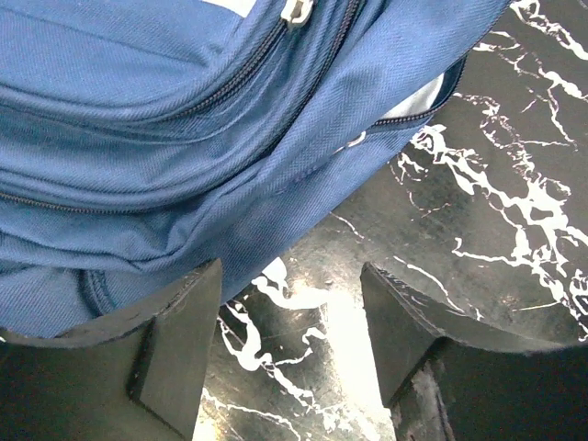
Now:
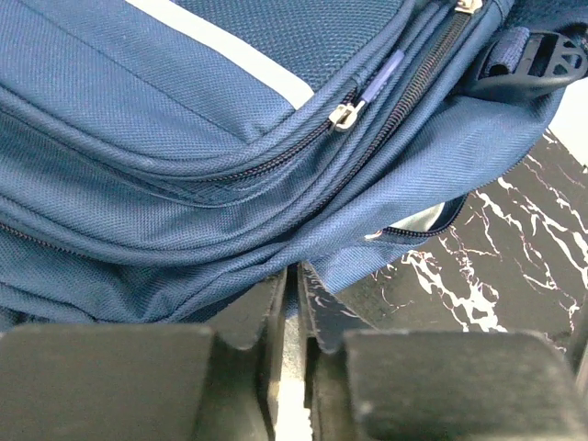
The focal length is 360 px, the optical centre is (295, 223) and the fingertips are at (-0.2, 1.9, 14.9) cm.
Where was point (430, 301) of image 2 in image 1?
[472, 203]
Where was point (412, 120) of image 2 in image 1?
out of view
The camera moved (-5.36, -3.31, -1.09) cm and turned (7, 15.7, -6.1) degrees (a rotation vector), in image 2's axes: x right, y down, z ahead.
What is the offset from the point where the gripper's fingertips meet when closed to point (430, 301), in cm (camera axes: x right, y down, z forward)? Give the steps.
Same point in image 1: (472, 203)
Lens distortion: small
With the camera's turn undone = (472, 203) rotated by (-7, -15.7, 6.1) degrees = (361, 259)
Parallax in x = 361 - 430 = -69 px
Pixels from centre = 361 - 295 = 66 px
Depth = (focal length * move right - pixels from centre * move ahead) / parallax = (360 * (-5.36) - 66 * (-1.09)) / (-69) = (-1929.6 - (-71.94)) / (-69) = -1857.66 / (-69) = 26.9 cm
Right of the camera = (x - centre x) * depth / focal length = (430 - 295) * 26.9 / 360 = 10.1 cm
Down from the camera = (y - centre y) * depth / focal length = (301 - 223) * 26.9 / 360 = 5.8 cm
Offset = (right, down, depth) - fingertips = (10.1, 5.8, 26.9) - (-0.2, 1.9, 14.9) = (10.3, 3.9, 12.0) cm
If I closed now, would that point be between the fingertips? no
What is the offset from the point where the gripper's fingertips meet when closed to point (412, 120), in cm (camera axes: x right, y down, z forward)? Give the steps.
Same point in image 1: out of view, so can't triangulate
Estimated depth ~ 13.8 cm
Right of the camera = (x - centre x) * depth / focal length = (412 - 295) * 13.8 / 360 = 4.5 cm
Down from the camera = (y - centre y) * depth / focal length = (120 - 223) * 13.8 / 360 = -3.9 cm
Offset = (right, down, depth) - fingertips = (4.5, -3.9, 13.8) - (-0.2, 1.9, 14.9) = (4.7, -5.8, -1.1) cm
If I closed now, would that point be between the fingertips? no
